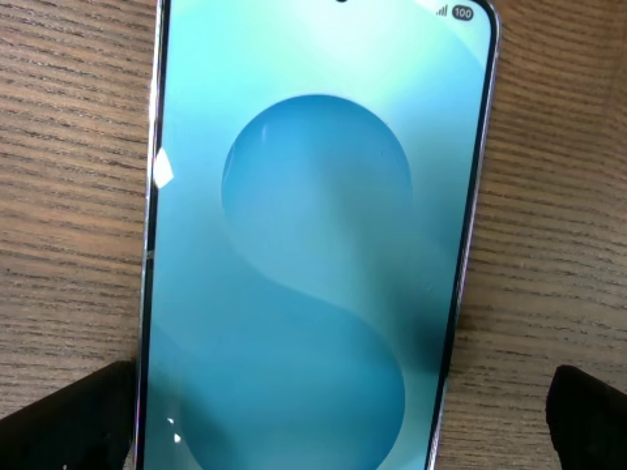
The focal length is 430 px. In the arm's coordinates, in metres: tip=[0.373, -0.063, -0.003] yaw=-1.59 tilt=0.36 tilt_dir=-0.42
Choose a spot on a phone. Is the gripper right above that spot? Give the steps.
Phone: at (319, 97)
Going straight down, the gripper lands at: (342, 372)
Gap right in the image ≈ -0.006 m
Gap up in the image ≈ 0.063 m
Image right, in the arm's axes = (cos(yaw), sin(yaw)) = (cos(-1.59), sin(-1.59)) = (-0.019, -1.000)
Image up, in the arm's axes = (-sin(yaw), cos(yaw)) = (1.000, -0.019)
Move = gap right × image right + gap up × image up = -0.006 × (-0.019, -1.000) + 0.063 × (1.000, -0.019) = (0.063, 0.005) m
Goal = tip + move = (0.373, -0.063) + (0.063, 0.005) = (0.436, -0.058) m
Length of the move = √(0.063² + 0.005²) = 0.063 m
Lined up (within 0.02 m)? 0.063 ≥ 0.02, so no
